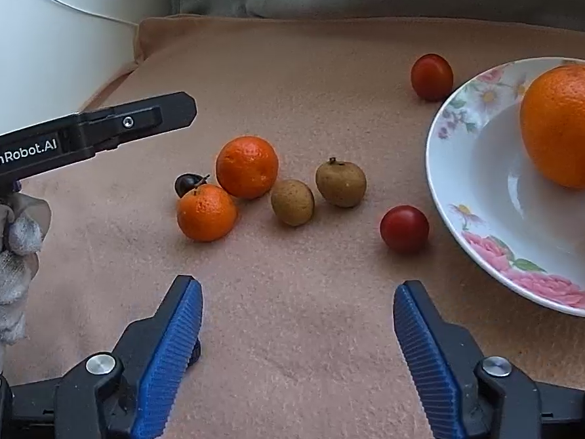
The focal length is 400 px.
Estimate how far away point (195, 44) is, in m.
0.463
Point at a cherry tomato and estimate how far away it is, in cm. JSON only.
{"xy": [406, 226], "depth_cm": 19.4}
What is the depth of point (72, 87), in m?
0.435
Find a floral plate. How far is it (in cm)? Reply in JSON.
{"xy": [522, 226], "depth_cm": 18.1}
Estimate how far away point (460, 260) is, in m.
0.188
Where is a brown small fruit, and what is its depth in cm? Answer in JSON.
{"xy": [340, 182], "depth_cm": 22.4}
